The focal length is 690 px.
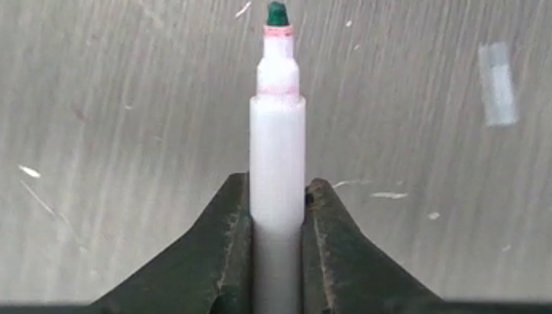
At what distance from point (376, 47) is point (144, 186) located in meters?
0.129

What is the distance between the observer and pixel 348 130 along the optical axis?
0.335 metres

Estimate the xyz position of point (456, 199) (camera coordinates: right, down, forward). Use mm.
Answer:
(90, 21, 344)

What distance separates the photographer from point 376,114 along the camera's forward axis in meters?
0.335

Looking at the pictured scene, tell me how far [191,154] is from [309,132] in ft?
0.188

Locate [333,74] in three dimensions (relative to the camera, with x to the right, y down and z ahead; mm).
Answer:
(28, -40, 331)

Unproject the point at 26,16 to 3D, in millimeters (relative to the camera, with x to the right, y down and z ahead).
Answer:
(-114, -64, 315)

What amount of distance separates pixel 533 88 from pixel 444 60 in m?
0.049

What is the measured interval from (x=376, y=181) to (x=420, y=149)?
0.026m

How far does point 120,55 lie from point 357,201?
0.435 ft

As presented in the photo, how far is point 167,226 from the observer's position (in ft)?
1.092

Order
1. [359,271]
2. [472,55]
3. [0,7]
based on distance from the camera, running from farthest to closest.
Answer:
[472,55] → [0,7] → [359,271]

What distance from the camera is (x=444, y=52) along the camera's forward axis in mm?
334

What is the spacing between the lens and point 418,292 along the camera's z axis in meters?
0.089

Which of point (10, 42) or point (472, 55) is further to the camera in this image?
point (472, 55)

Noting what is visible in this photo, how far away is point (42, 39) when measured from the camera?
1.038ft

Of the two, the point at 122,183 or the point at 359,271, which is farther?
the point at 122,183

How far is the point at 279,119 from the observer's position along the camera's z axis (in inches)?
4.27

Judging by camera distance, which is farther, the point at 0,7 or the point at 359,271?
the point at 0,7

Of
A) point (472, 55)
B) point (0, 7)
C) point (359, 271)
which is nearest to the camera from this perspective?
point (359, 271)

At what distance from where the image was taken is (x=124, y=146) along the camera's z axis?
1.070 ft

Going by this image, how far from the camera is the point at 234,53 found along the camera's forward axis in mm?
325

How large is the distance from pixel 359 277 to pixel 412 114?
0.831 ft
